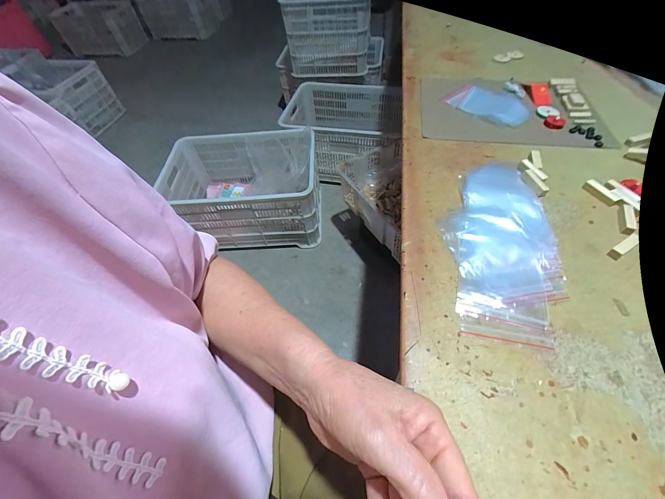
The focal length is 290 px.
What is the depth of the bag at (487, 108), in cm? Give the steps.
Edge pixels: (454, 92), (529, 119)
True size ≈ 14.3 cm
Size in the image = sqrt((529 - 454)^2 + (119 - 92)^2) = 80 px
Distance from the camera = focal length * true size / size in the image = 290 * 14.3 / 80 = 51.8 cm
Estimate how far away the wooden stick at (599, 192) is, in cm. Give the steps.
Edge pixels: (586, 181), (617, 204)
True size ≈ 4.9 cm
Size in the image = sqrt((617 - 586)^2 + (204 - 181)^2) = 39 px
Distance from the camera = focal length * true size / size in the image = 290 * 4.9 / 39 = 36.4 cm
